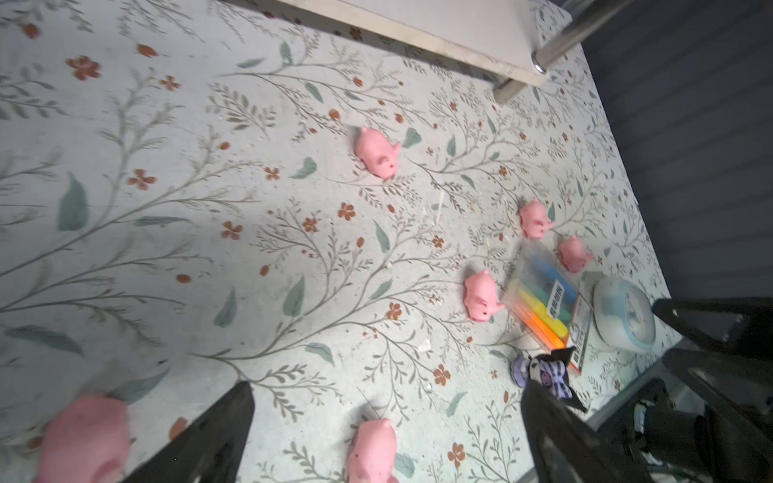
<question>Before I do anything, I need to know how wide the pig at pixel (377, 153) is. (in centimetres)</question>
<answer>About 4.0 centimeters.</answer>
<question>From where the camera stands, is the metal post at pixel (548, 54) or the pig at pixel (377, 153) closer?</question>
<answer>That would be the pig.</answer>
<question>How far do you reckon the pig at pixel (377, 153) is from the metal post at pixel (548, 54)? (in centimetres)</question>
<answer>The distance is about 27.3 centimeters.</answer>
